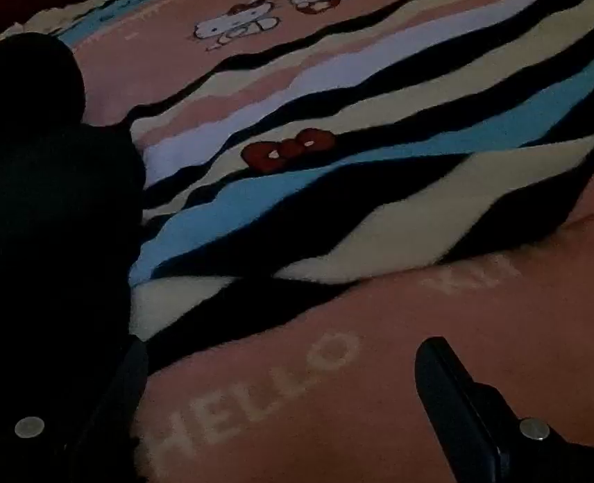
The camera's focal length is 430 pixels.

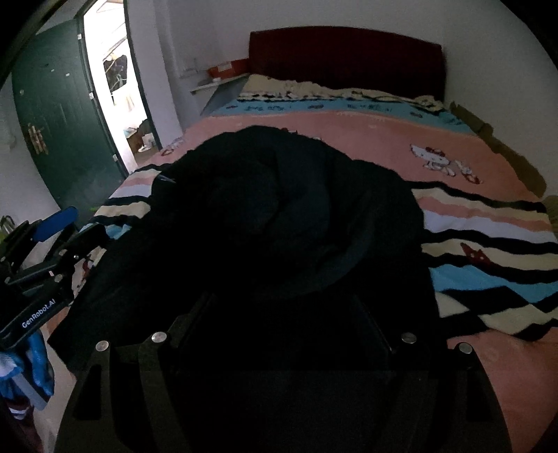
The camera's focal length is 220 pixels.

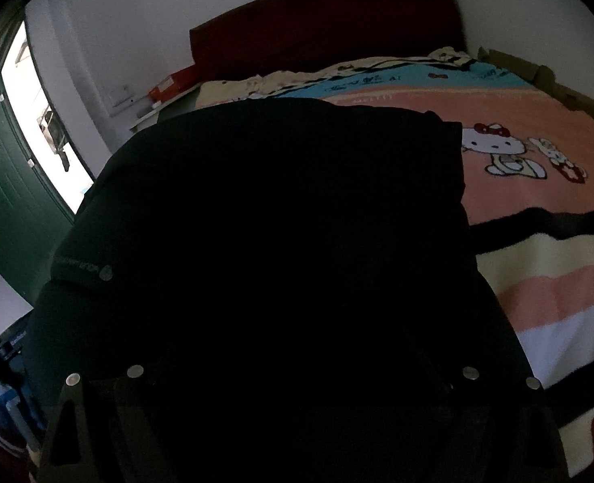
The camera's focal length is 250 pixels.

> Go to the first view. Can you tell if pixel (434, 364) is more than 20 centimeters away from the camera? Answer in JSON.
{"estimate": false}
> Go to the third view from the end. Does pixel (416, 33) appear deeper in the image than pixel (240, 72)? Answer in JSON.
{"estimate": false}
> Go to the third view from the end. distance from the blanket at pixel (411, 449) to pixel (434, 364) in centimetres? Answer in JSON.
{"estimate_cm": 6.7}
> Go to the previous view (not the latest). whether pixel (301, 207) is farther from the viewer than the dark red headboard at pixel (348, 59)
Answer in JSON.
{"estimate": false}
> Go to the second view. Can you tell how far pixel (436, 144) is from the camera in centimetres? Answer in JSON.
{"estimate_cm": 62.6}
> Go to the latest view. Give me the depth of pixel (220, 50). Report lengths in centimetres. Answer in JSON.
{"estimate_cm": 104.6}
